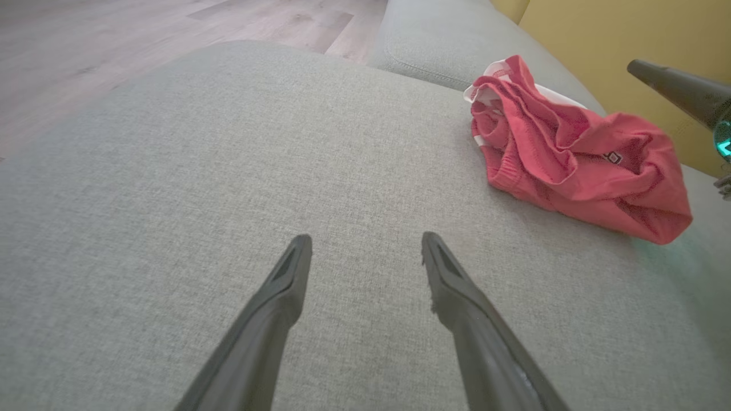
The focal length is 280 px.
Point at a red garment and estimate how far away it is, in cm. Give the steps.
Location: (587, 164)
Edge pixels: (552, 210), (600, 116)
Size in pixels = sqrt((600 - 552)^2 + (210 - 116)^2) = 106 px
True size ≈ 7.1 cm
Distance = focal length * true size / size in pixels = 280 * 7.1 / 106 = 18.8 cm
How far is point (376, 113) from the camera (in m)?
0.28
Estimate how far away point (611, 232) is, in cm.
22.0
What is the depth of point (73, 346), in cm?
11.9
